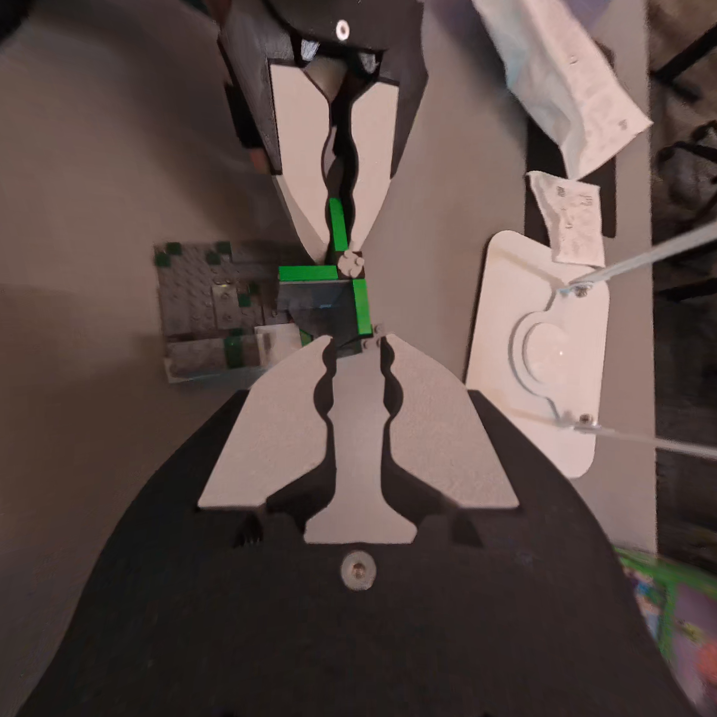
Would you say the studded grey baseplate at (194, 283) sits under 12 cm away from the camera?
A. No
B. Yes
A
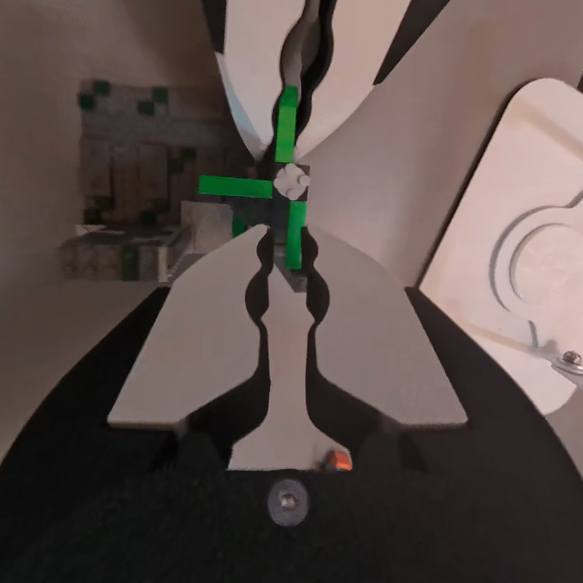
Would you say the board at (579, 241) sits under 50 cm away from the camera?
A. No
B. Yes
B
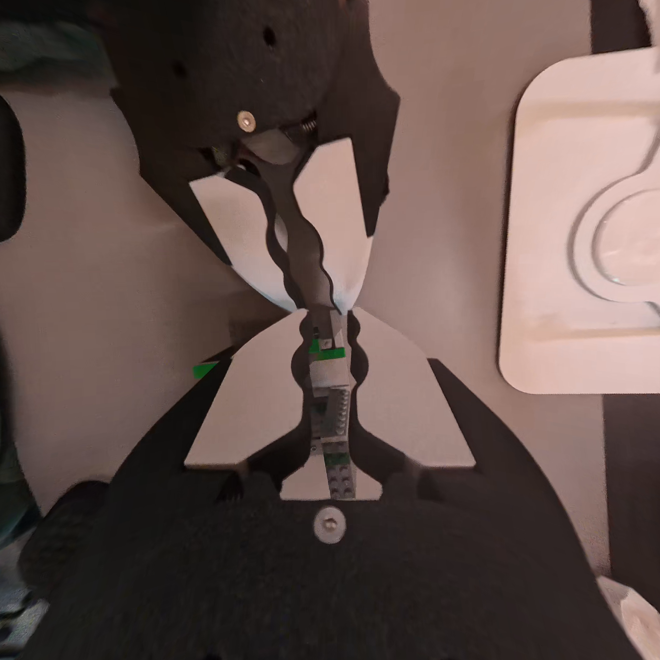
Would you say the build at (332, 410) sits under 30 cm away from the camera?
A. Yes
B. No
A
